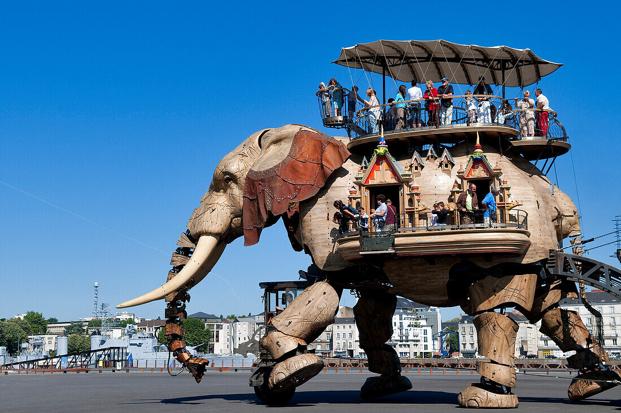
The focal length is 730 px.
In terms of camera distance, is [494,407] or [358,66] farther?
[358,66]

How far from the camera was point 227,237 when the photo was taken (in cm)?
1936

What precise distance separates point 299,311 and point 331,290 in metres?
0.97

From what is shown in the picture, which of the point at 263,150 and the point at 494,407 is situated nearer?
the point at 494,407

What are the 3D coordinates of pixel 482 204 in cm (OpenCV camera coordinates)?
(387, -5, 1638)

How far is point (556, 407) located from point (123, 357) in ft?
206

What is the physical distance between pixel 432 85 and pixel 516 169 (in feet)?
9.82

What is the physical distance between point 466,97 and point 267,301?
355 inches

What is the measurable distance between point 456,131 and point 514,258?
324 cm

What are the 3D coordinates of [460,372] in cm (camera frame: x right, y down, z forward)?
(904, 1001, 4400)

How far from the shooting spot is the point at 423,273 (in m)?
16.5

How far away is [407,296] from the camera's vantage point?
17109mm

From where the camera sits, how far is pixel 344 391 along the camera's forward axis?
74.8ft

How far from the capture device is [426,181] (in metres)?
16.9

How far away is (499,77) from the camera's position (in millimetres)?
20312

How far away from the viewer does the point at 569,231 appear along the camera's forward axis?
59.5 feet

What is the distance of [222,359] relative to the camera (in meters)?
68.4

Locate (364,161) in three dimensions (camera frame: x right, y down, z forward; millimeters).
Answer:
(1288, -1065, 17438)

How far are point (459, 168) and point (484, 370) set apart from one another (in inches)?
182

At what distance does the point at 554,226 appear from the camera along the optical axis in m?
17.5

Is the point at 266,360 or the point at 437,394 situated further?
the point at 437,394
